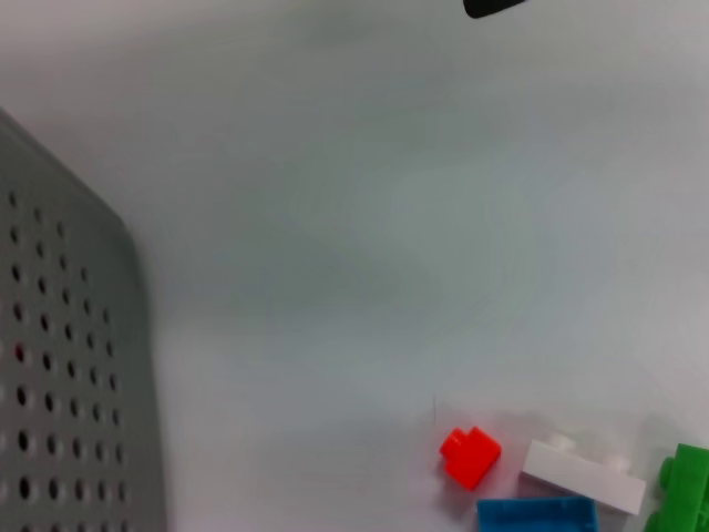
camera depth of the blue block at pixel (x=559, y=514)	19 cm
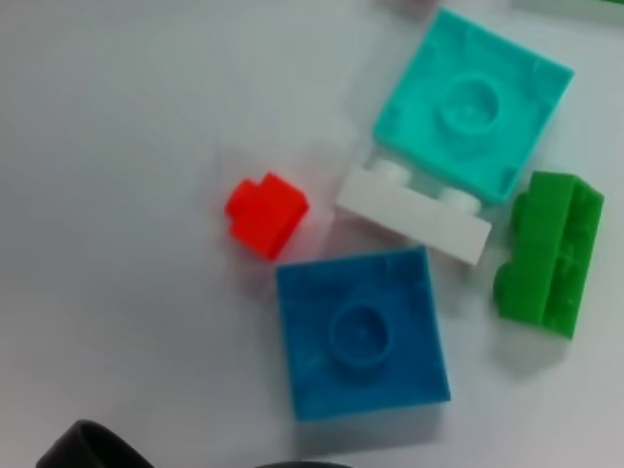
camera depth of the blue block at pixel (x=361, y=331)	21 cm
